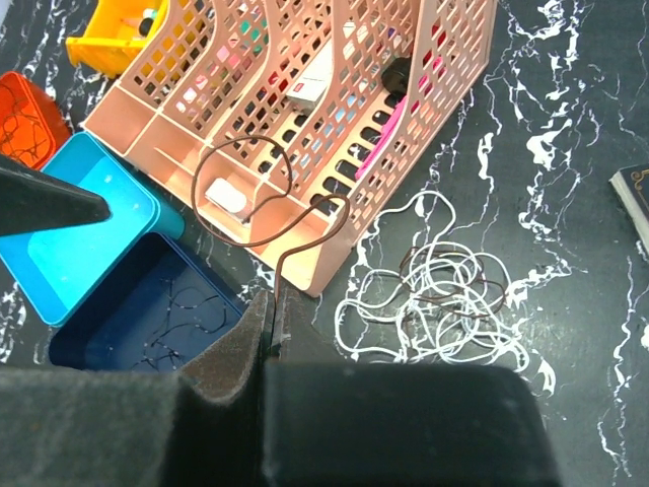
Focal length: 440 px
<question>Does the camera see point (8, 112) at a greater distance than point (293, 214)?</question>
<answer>Yes</answer>
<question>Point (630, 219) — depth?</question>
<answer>0.41 m</answer>
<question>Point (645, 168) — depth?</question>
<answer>0.40 m</answer>
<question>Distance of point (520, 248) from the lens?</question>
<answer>0.43 m</answer>
